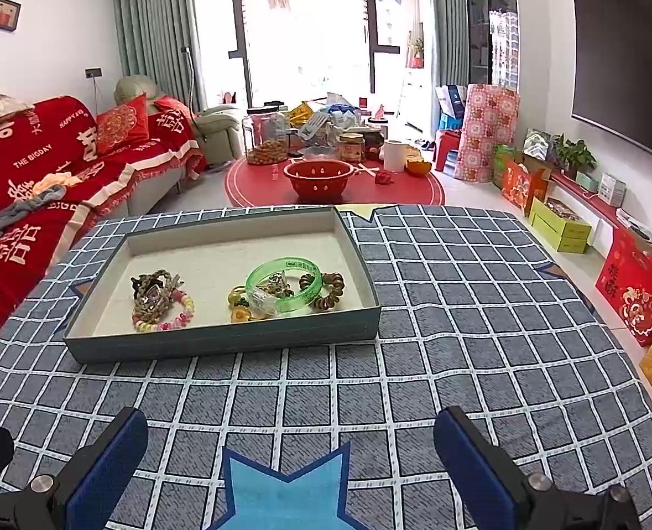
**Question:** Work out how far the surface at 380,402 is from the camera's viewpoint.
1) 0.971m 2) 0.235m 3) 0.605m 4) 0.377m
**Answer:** 2) 0.235m

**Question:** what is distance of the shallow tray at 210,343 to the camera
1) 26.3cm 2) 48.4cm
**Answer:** 1) 26.3cm

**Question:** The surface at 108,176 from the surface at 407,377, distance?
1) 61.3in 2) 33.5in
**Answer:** 1) 61.3in

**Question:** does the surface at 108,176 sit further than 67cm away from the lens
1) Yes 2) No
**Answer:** 1) Yes

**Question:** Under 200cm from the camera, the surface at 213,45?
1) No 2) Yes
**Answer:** 1) No

